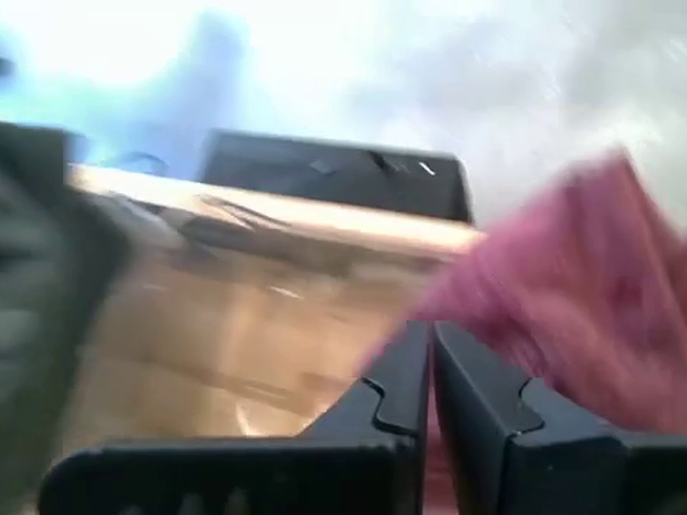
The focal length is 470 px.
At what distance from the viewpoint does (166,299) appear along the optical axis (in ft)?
1.162

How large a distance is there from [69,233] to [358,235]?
155 millimetres

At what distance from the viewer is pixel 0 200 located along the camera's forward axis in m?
0.208

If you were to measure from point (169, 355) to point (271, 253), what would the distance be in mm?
102

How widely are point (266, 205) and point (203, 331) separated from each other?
100 millimetres

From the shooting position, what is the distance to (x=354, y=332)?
11.79 inches

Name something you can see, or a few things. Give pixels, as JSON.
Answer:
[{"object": "maroon hat", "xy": [613, 299]}]

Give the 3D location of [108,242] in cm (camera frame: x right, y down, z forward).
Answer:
(-11.7, -0.8, 24.4)

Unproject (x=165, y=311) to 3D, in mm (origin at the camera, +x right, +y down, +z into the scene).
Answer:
(-129, 39, 352)

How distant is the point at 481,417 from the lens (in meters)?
0.068

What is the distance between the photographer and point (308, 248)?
32.0 centimetres

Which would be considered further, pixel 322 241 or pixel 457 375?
pixel 322 241

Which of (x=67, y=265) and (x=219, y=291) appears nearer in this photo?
(x=67, y=265)

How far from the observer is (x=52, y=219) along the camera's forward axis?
0.217 meters

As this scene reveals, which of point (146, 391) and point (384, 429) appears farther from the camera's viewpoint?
point (146, 391)

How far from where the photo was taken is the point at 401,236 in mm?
292

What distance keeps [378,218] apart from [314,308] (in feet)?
0.242

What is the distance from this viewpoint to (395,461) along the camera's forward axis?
0.034 m
